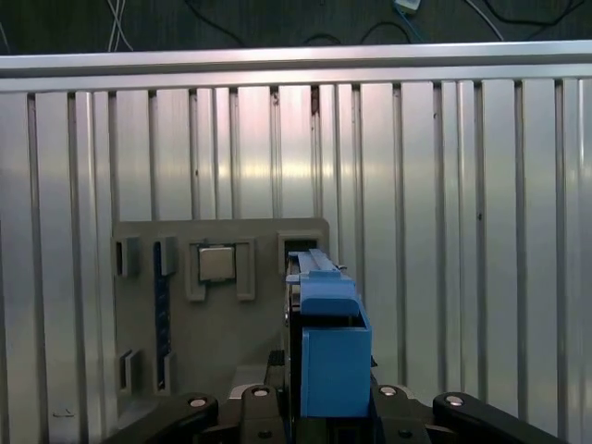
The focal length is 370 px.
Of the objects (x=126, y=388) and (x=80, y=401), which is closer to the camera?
(x=126, y=388)

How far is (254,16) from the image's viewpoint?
117.5cm

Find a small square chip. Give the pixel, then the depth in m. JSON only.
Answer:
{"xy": [216, 264], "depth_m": 0.343}

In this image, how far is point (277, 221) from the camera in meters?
0.352

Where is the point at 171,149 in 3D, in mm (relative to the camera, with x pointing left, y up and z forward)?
(120, 76, 361)

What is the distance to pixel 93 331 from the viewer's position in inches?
14.25

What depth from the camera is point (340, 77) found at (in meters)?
0.358

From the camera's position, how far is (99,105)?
35.9cm

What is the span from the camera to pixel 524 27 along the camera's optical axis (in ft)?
3.903

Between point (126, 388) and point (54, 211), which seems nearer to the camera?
point (126, 388)

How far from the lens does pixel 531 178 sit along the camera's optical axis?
0.360 metres

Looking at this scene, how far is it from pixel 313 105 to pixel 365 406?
0.307 m

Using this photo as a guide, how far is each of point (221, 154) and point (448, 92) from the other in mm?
231

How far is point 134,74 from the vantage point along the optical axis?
1.181ft

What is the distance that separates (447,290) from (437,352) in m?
0.062

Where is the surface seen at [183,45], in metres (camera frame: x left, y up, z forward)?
(0.357, 0.585, 1.180)

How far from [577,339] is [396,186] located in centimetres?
23.7
